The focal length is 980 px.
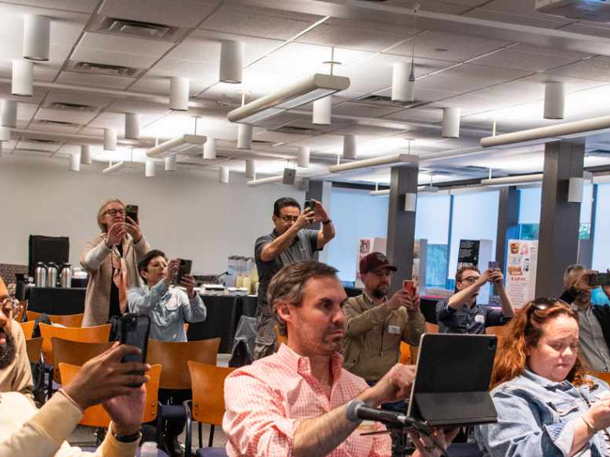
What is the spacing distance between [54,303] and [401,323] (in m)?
6.39

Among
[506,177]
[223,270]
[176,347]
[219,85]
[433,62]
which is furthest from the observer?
[223,270]

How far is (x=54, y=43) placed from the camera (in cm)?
893

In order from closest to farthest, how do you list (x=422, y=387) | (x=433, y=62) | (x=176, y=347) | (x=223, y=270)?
(x=422, y=387), (x=176, y=347), (x=433, y=62), (x=223, y=270)

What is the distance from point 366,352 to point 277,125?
24.5ft

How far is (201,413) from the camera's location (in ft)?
14.4

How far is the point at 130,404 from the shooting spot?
1.93 meters

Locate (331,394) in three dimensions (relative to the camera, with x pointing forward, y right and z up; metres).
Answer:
(2.59, 0.07, -0.44)

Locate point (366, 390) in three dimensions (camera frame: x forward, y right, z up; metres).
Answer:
(2.58, 0.16, -0.43)

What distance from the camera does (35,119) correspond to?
14.0 meters

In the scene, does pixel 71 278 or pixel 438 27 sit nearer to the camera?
pixel 438 27

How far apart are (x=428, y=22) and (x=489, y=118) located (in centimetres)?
463

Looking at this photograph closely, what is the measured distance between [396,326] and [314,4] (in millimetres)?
2408

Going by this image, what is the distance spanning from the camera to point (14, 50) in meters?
9.40

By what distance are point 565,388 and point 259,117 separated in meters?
7.11

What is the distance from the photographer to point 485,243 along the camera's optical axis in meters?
19.0

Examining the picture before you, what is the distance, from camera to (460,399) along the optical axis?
2.07 meters

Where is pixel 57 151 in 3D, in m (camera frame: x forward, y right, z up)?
(18.35, -4.43, 1.36)

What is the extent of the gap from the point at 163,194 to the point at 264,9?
47.0 ft

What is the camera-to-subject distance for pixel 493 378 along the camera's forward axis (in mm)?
2901

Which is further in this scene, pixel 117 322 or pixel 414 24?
pixel 414 24

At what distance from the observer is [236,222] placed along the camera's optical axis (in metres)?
21.9

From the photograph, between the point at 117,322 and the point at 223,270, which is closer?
the point at 117,322
